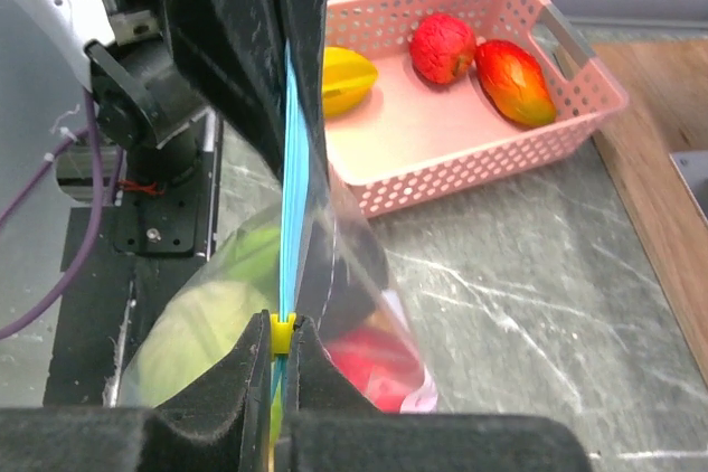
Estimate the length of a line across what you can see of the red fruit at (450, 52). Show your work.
Actual size ≈ 6.8 cm
Opposite edges: (413, 34), (470, 63)
Apparent size = √((470 − 413)² + (63 − 34)²) = 64 px
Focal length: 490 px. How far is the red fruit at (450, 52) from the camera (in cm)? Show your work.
Depth = focal length × actual size ÷ apparent size = 490 × 6.8 ÷ 64 = 52.1 cm
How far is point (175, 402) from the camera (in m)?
0.082
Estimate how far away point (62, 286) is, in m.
0.381
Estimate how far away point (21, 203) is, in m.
0.445
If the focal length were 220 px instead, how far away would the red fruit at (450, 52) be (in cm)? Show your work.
Depth = focal length × actual size ÷ apparent size = 220 × 6.8 ÷ 64 = 23.4 cm
